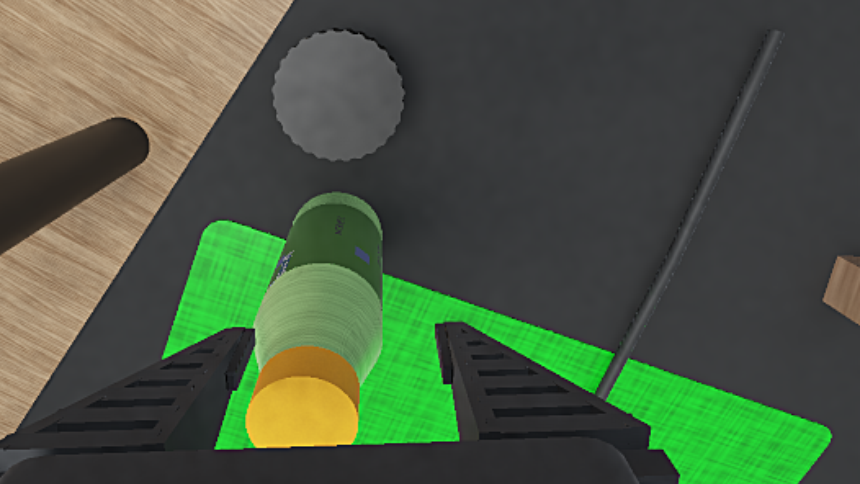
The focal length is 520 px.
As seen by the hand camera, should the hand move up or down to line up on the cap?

up

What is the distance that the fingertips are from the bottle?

about 3.3 centimeters

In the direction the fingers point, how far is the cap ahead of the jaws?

about 10.6 centimeters

